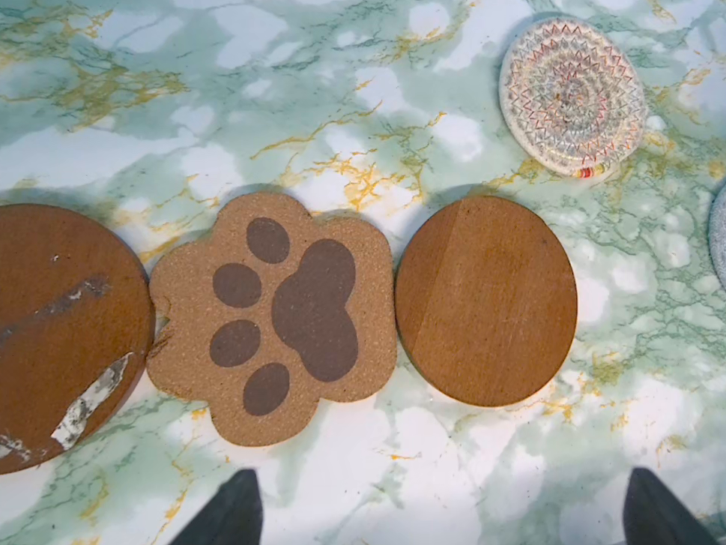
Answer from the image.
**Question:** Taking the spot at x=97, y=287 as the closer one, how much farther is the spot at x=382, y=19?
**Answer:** 4.1 centimeters

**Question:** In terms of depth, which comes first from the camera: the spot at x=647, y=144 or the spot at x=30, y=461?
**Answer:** The spot at x=30, y=461

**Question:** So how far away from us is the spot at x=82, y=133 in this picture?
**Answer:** 27.7 centimeters

